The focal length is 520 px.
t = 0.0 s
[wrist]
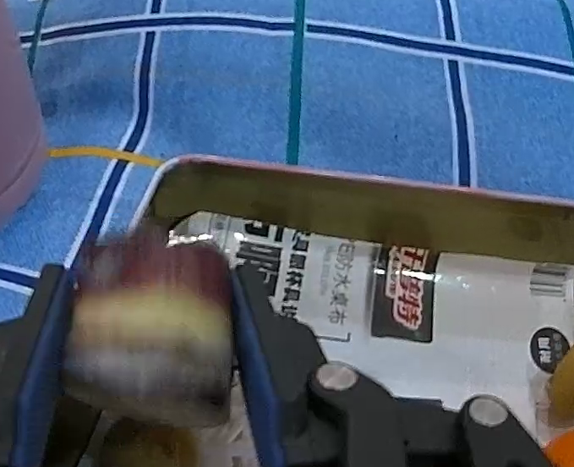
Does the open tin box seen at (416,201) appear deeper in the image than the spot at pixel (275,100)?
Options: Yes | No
No

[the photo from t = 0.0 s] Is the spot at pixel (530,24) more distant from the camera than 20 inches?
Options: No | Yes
No

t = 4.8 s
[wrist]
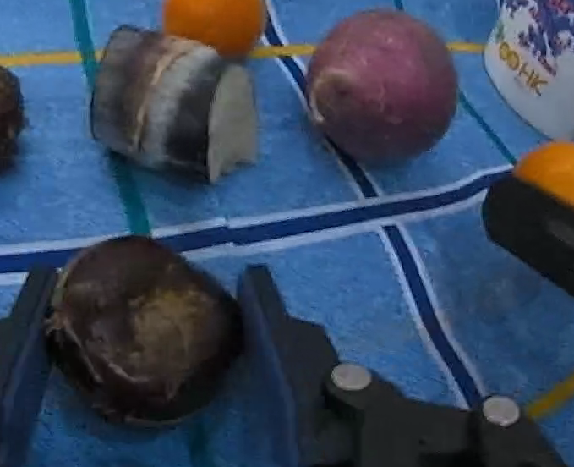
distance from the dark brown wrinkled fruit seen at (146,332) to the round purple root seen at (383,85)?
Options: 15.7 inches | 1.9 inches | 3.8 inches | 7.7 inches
3.8 inches

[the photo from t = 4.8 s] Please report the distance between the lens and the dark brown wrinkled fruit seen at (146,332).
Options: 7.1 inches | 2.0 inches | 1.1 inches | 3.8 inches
3.8 inches

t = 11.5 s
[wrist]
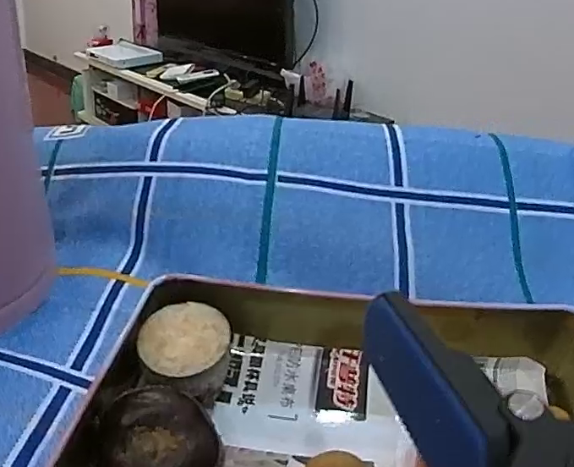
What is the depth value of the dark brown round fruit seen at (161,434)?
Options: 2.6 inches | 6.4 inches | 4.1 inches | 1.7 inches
6.4 inches

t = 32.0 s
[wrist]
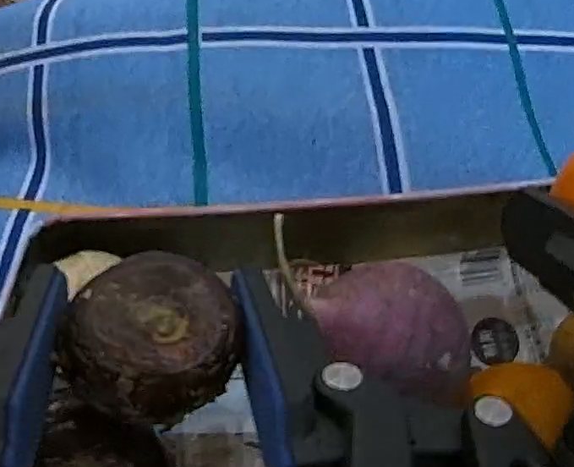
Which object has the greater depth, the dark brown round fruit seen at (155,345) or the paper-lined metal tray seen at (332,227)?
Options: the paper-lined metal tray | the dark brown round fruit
the paper-lined metal tray

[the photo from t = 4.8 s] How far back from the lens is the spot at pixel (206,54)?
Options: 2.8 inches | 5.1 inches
5.1 inches

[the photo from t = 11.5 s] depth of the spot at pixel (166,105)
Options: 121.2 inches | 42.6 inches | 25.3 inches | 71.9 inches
71.9 inches

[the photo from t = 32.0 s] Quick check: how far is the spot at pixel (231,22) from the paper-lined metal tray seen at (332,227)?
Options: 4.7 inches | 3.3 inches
4.7 inches

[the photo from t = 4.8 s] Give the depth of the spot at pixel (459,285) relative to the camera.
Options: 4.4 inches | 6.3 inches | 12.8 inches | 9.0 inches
6.3 inches

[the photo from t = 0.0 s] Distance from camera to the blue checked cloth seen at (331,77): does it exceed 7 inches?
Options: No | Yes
Yes

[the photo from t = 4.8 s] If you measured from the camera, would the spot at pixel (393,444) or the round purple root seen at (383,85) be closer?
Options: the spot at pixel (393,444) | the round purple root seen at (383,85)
the spot at pixel (393,444)

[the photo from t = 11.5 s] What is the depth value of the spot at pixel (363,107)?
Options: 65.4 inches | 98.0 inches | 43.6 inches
65.4 inches

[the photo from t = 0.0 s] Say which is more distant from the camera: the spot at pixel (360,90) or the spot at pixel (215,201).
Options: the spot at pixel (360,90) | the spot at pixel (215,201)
the spot at pixel (360,90)

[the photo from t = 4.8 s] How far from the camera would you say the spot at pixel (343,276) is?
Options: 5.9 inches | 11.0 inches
5.9 inches

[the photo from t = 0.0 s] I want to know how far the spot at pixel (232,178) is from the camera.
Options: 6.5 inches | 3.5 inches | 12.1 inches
6.5 inches

